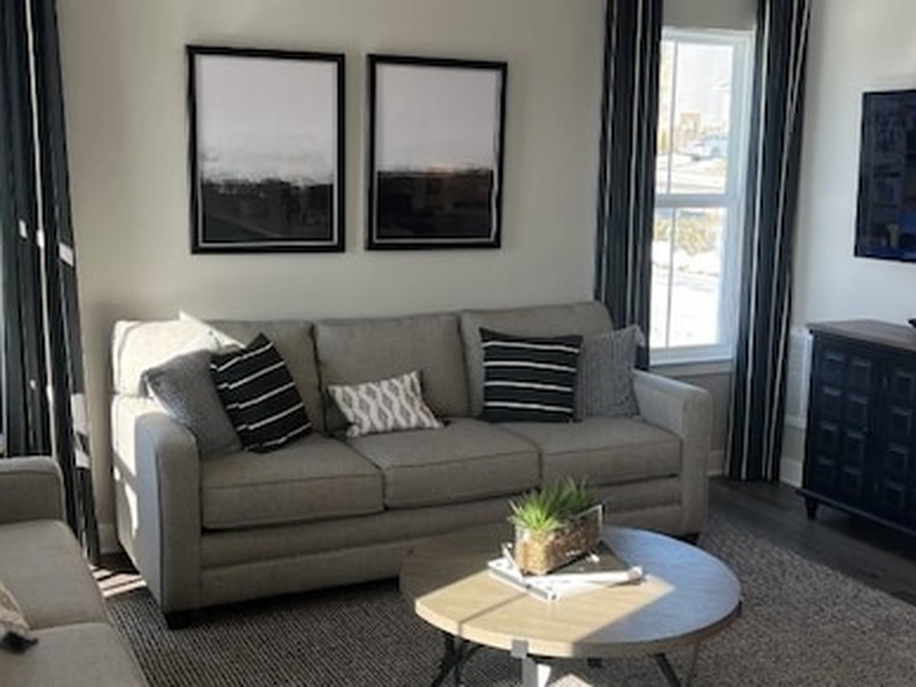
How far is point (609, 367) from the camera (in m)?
4.812
